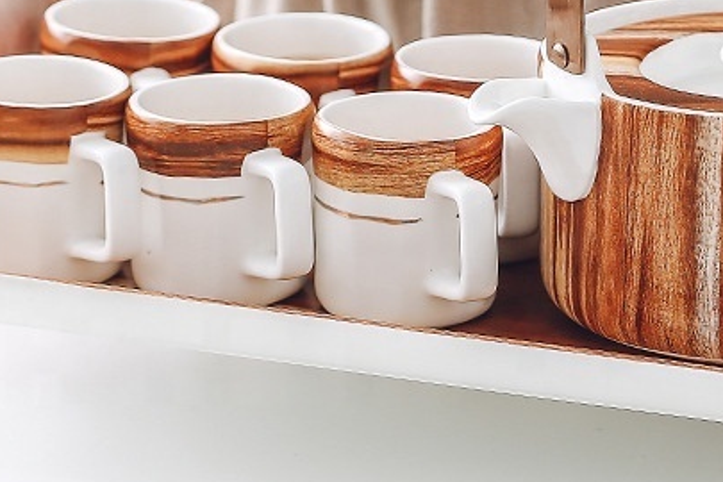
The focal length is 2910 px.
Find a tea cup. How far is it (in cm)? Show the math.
Location: (404, 209)
Opposite edges: (393, 91), (416, 327)
Span in pixels = √((416 − 393)² + (327 − 91)²) = 237 px
Physical span ≈ 8.1 cm
Depth = focal length × physical span ÷ span in pixels = 2910 × 8.1 ÷ 237 = 99.5 cm
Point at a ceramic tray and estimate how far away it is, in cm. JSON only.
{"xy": [429, 357], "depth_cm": 97.8}
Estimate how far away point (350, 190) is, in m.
0.996
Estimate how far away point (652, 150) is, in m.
0.944
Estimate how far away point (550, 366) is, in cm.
96.4
